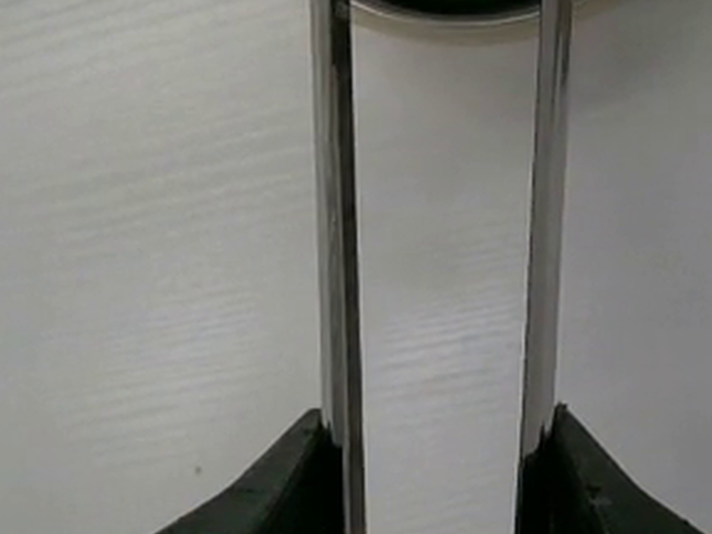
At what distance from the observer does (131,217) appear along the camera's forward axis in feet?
0.888

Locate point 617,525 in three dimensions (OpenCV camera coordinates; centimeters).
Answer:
(2.7, 2.7, 9.6)

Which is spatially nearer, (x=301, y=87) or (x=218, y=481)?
(x=301, y=87)

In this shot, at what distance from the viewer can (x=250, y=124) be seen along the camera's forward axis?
0.260 metres

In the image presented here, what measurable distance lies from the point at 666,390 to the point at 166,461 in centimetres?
14.8

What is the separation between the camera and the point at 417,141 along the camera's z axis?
0.257 meters

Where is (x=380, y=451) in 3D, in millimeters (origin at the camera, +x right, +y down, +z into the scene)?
(8, 55, 284)

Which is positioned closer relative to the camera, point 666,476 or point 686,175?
point 686,175

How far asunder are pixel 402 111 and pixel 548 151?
40mm

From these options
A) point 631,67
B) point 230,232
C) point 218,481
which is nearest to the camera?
point 631,67

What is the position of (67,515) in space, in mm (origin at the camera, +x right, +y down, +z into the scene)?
(-86, 75, 299)

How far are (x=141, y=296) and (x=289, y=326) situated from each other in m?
0.042

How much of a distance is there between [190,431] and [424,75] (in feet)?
0.405

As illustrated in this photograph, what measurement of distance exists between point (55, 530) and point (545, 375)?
0.156 metres

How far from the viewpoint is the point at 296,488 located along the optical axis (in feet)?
0.363

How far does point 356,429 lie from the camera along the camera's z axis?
0.926 ft

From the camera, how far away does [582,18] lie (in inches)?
9.63

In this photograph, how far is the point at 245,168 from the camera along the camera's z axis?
0.264 metres

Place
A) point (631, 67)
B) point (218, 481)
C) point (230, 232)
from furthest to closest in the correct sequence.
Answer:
point (218, 481) → point (230, 232) → point (631, 67)

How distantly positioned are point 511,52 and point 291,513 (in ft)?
0.566

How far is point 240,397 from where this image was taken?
0.283 m

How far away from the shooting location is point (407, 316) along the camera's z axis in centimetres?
27.2

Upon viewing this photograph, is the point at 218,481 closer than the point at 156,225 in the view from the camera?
No
